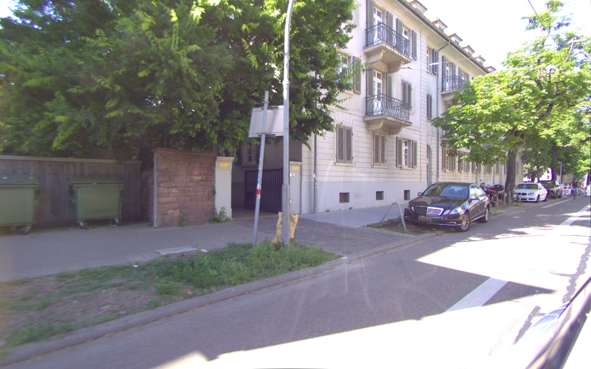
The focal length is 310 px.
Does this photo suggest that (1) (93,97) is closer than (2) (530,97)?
Yes

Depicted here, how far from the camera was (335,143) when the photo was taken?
13.6 m

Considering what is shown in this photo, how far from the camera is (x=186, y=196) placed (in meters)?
9.01

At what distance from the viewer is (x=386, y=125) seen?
1654cm

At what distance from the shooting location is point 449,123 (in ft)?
49.0

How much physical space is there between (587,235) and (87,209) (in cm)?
1365

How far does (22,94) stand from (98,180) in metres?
2.81

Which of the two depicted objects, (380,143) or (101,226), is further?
(380,143)

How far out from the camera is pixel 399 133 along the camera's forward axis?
17.5 meters

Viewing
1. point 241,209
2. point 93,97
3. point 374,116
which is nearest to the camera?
point 93,97

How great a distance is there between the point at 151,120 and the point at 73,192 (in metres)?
3.43

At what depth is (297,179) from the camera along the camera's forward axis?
39.8 feet

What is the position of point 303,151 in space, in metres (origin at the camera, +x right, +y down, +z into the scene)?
(0.46, -1.13, 12.27)

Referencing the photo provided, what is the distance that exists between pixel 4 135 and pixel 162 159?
3.57 m

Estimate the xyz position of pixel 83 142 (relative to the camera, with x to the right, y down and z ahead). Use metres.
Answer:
(-5.70, -1.00, 8.36)

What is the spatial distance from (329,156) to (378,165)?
3850 mm

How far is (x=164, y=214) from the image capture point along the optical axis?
8562 mm

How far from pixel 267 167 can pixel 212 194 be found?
4639mm

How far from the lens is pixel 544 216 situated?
12816 mm

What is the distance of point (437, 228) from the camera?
32.4ft

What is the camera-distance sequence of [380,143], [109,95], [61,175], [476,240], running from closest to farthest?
1. [109,95]
2. [476,240]
3. [61,175]
4. [380,143]

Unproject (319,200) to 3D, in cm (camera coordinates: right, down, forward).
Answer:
(118, 80, 1290)

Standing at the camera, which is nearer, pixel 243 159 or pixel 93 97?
pixel 93 97
